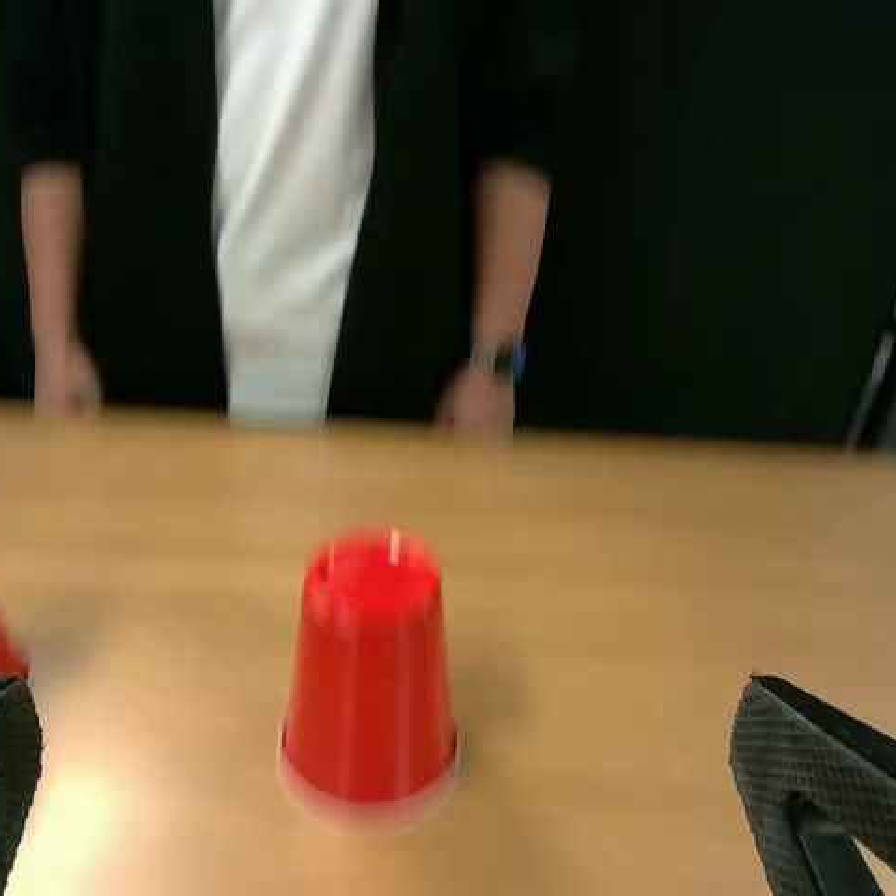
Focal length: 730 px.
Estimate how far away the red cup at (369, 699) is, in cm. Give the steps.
True span ~ 13.3 cm
Endpoints: (369, 536), (369, 816)
Span in pixels = 816 - 536 = 280 px
Distance = focal length * true span / span in pixels = 730 * 13.3 / 280 = 34.7 cm
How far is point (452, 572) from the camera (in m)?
0.522
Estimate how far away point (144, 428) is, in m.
0.705
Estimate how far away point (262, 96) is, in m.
0.621
